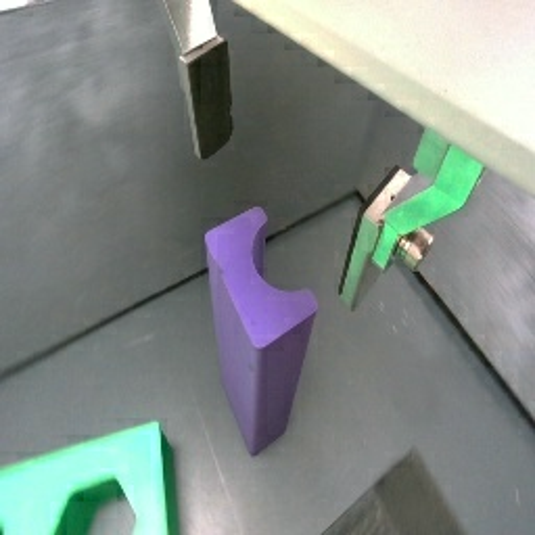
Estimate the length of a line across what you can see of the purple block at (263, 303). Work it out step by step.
True size: about 14.7 cm
Endpoints: (252, 210), (280, 434)
Size in the image = sqrt((280 - 252)^2 + (434 - 210)^2) = 226 px
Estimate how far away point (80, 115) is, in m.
0.281
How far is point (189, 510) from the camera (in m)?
0.246
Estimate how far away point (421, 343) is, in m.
0.318
